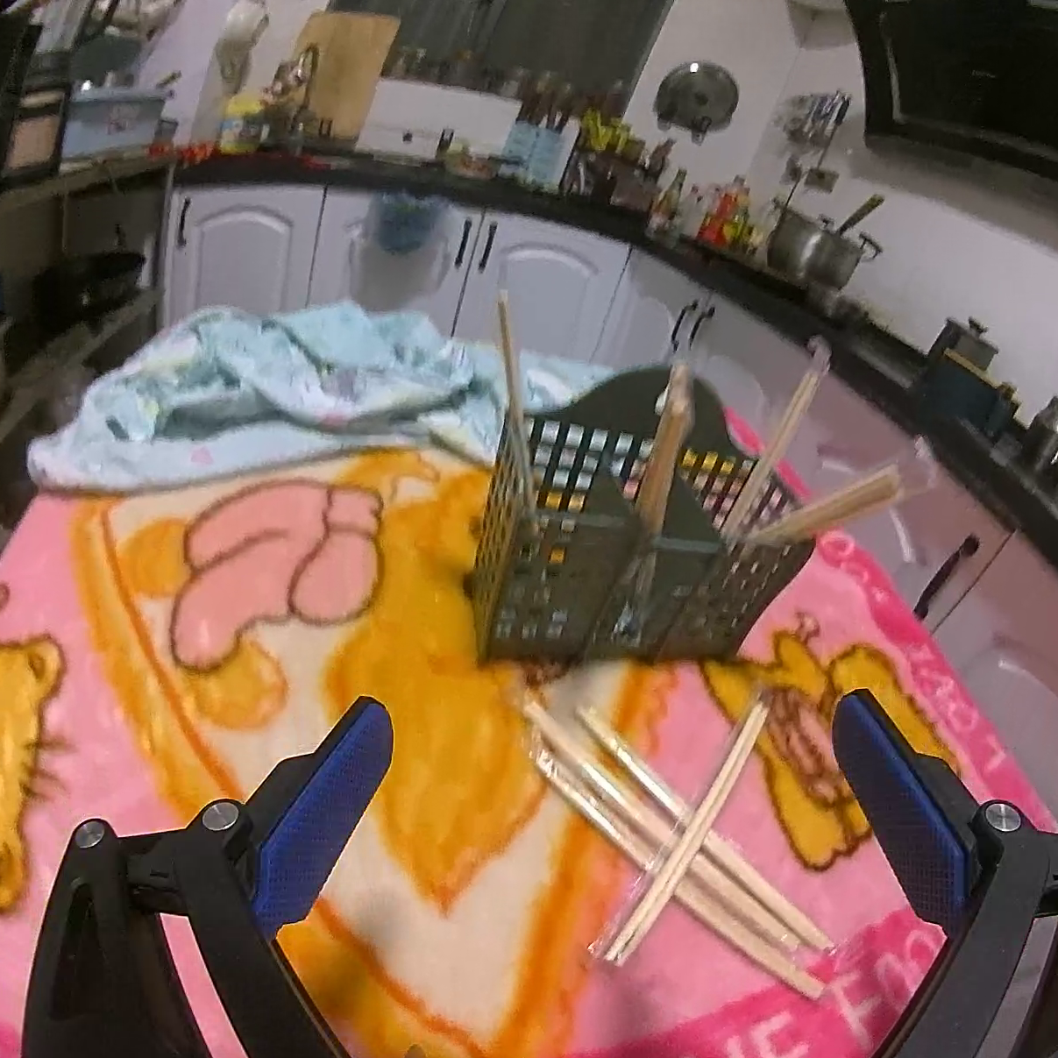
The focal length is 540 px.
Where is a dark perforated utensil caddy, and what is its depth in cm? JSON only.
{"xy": [554, 587], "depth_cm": 27.0}
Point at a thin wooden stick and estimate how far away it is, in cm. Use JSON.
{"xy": [671, 872], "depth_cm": 22.2}
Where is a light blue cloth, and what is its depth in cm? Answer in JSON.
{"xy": [223, 394], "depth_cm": 33.5}
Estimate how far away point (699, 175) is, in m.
1.608
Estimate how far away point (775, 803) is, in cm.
28.0
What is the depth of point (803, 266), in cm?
106.7
